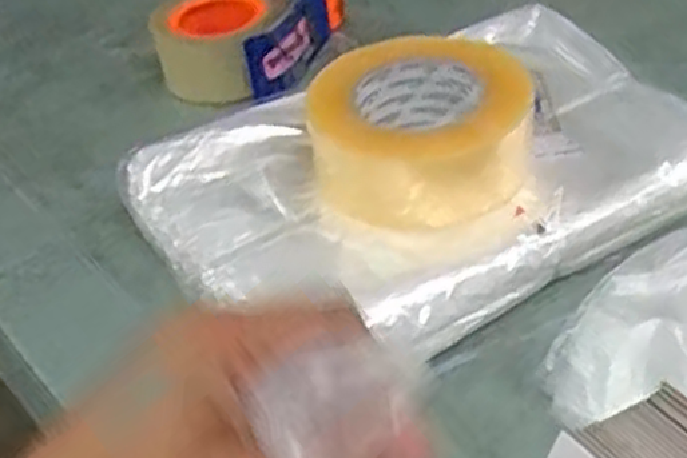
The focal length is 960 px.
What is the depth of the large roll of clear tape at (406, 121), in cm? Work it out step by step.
Edges: (305, 118), (531, 118)
Actual span: about 13.6 cm
Span in pixels = 531 - 305 = 226 px
Distance = focal length * actual span / span in pixels = 960 * 13.6 / 226 = 57.8 cm
